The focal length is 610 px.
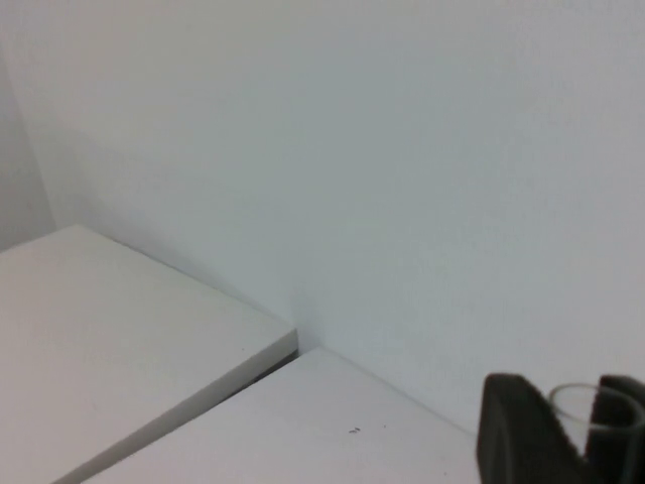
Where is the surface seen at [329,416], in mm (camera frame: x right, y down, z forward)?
(16, 178, 644)

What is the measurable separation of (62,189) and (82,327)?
16.32 inches

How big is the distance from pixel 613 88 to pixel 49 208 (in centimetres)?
106.4

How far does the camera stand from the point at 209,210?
806mm

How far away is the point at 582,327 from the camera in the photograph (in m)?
0.496

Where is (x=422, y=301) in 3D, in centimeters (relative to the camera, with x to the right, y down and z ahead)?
(10.7, 5.3, 60.2)

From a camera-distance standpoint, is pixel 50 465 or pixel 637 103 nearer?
pixel 637 103

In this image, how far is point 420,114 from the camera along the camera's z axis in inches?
20.04

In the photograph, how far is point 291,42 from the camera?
0.572 metres

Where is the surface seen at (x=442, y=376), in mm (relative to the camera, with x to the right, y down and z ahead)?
(132, 132, 628)

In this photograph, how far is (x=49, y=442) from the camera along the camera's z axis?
61.3 cm

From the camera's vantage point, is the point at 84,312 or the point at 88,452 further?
the point at 84,312

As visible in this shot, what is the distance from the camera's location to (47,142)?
42.12 inches

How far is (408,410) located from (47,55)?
0.735m

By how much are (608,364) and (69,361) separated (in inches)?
22.78

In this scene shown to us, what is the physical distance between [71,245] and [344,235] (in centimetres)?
57.0

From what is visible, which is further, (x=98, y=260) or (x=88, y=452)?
(x=98, y=260)

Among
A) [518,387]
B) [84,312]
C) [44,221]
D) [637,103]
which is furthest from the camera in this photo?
[44,221]

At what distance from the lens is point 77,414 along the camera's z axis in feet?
2.120

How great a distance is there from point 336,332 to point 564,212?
332 millimetres

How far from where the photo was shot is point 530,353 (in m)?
0.542

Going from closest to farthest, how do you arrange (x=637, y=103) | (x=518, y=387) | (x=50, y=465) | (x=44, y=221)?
(x=518, y=387), (x=637, y=103), (x=50, y=465), (x=44, y=221)

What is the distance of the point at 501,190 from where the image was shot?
0.490 m
